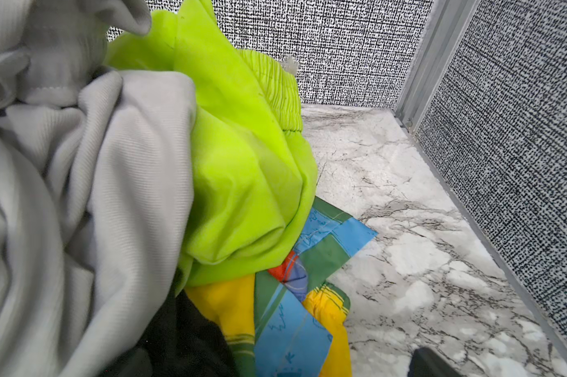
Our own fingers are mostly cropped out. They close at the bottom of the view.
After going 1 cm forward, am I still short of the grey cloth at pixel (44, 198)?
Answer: Yep
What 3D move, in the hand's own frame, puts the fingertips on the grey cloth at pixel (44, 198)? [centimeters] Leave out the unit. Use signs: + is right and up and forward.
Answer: [-7.8, 4.9, 2.3]
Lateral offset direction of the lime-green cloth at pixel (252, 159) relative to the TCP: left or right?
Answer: left
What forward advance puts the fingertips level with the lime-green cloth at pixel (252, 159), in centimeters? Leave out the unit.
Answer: 6.5
